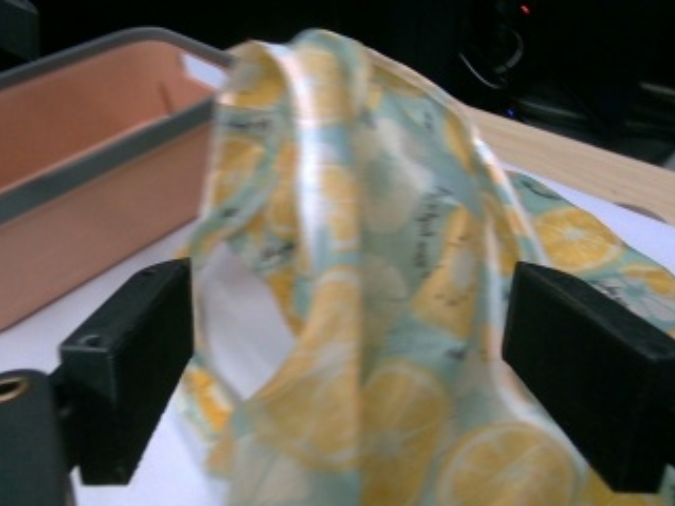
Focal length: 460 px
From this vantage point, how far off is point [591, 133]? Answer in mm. 1541 mm
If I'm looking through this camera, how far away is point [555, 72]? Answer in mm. 1496 mm
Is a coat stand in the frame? no
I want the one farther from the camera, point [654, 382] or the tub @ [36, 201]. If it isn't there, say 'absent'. the tub @ [36, 201]
